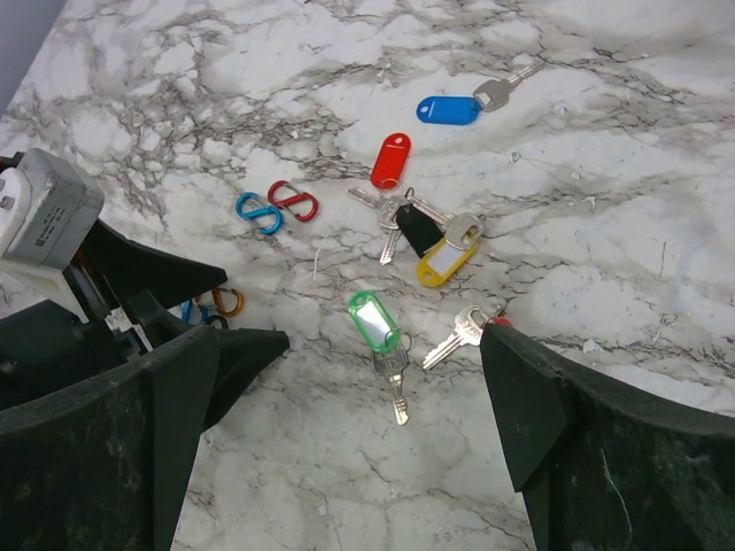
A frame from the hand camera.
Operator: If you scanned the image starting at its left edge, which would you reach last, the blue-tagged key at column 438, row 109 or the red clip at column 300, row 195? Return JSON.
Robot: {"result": "the blue-tagged key"}
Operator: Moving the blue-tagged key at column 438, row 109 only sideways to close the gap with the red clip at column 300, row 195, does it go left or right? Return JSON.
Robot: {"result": "left"}
